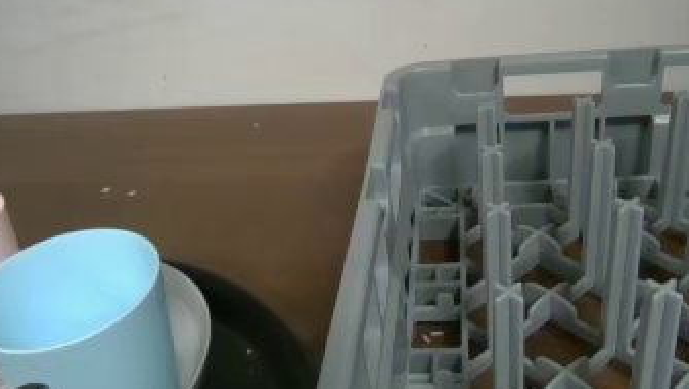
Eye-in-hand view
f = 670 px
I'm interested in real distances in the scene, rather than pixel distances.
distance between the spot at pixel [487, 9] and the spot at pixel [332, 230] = 256 mm.
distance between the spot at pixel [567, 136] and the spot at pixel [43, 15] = 520 mm.
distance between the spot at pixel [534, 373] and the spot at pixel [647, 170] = 185 mm.
